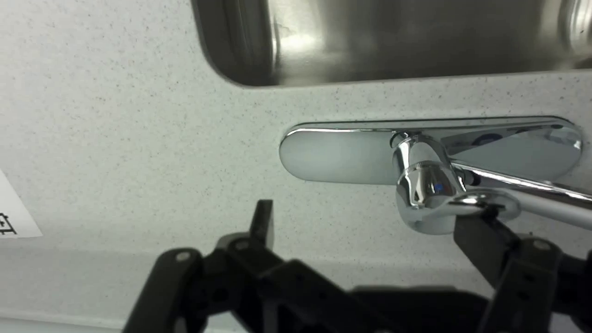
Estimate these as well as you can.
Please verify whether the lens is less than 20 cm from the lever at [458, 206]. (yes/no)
yes
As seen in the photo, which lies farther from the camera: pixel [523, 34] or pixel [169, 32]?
pixel [523, 34]
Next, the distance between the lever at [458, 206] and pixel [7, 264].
55.2 cm
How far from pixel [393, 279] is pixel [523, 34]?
30.6 cm
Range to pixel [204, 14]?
30.6 cm
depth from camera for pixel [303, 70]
42.5 cm
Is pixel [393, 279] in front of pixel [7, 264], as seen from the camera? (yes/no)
yes
